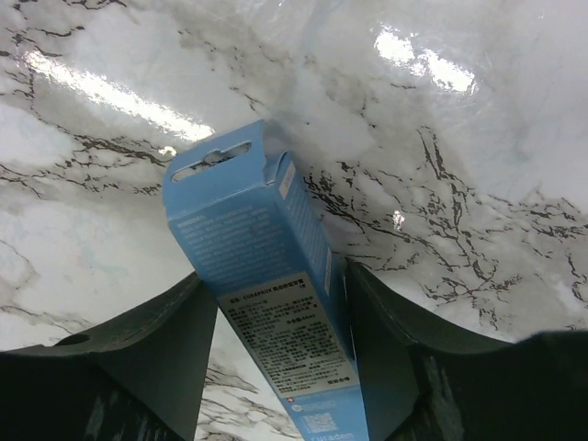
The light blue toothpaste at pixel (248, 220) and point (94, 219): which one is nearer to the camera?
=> The light blue toothpaste at pixel (248, 220).
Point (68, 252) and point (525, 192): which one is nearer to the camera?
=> Point (525, 192).
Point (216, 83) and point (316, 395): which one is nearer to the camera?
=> Point (216, 83).
